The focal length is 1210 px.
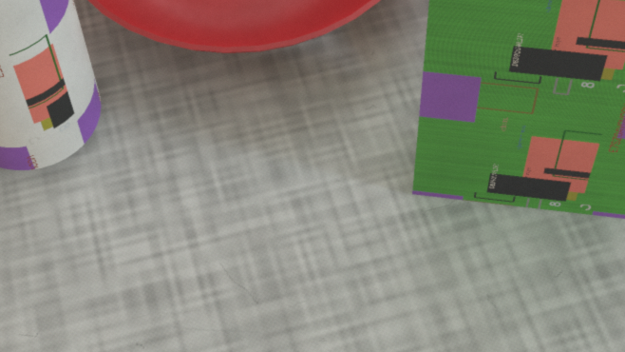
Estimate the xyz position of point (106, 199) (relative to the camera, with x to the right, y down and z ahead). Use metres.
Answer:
(-0.090, 0.010, 0.529)

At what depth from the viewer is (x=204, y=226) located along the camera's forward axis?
520 millimetres

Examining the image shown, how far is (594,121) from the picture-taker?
464mm

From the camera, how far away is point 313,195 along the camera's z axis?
528 mm

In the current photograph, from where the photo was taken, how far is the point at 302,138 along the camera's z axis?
0.545 metres

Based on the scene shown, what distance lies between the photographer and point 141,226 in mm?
521

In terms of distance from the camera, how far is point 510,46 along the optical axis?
0.435 m

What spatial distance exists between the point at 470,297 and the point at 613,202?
73mm

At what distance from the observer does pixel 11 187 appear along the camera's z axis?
53.4 centimetres

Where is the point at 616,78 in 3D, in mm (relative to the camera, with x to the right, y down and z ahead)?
(111, -36, 441)

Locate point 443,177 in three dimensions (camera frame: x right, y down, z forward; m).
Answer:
(0.055, 0.001, 0.512)

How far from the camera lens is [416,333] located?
491 mm

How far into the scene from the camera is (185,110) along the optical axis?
0.555 m

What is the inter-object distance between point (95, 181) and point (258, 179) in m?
0.072
